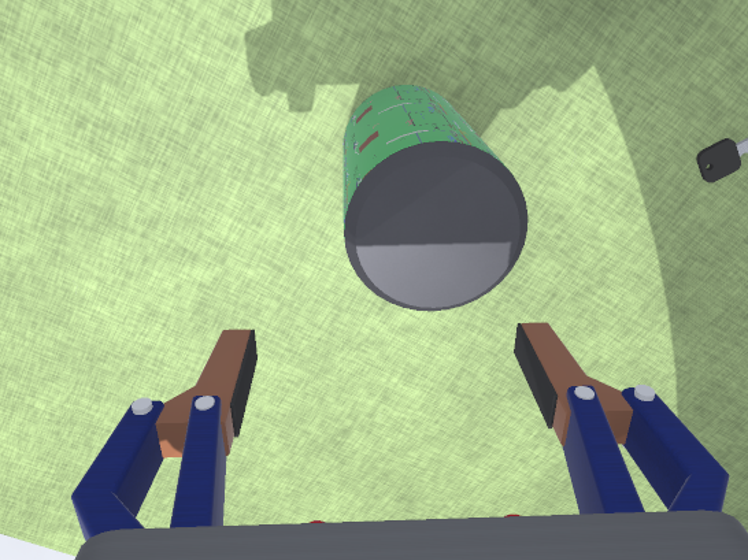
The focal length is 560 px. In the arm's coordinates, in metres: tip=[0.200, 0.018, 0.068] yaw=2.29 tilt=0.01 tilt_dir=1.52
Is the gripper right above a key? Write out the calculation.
Key: pixel (729, 154)
Where the gripper would land: (379, 285)
Offset right in the picture ≈ 0.203 m
Offset up in the picture ≈ 0.012 m
Picture right, in the arm's axes = (cos(yaw), sin(yaw)) = (cos(2.29), sin(2.29)) = (-0.659, 0.752)
Picture up, in the arm's axes = (-sin(yaw), cos(yaw)) = (-0.752, -0.659)
Move = offset right × picture right + offset up × picture up = 0.203 × (-0.659, 0.752) + 0.012 × (-0.752, -0.659) = (-0.143, 0.145) m
Target = tip + move = (0.200, 0.018) + (-0.143, 0.145) = (0.057, 0.163) m
Distance to move = √((-0.143)² + 0.145²) = 0.204 m
Lined up (within 0.02 m)? 0.204 ≥ 0.02, so no
